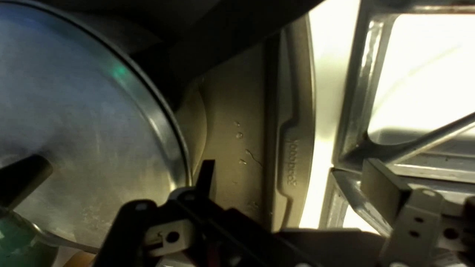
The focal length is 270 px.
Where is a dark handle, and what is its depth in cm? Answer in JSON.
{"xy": [26, 178], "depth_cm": 13.4}
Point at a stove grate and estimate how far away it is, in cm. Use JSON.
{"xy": [356, 111], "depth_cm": 18.4}
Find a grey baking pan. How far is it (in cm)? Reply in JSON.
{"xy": [237, 148], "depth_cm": 21.3}
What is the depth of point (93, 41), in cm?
11.2
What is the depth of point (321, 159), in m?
0.21
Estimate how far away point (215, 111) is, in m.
0.20
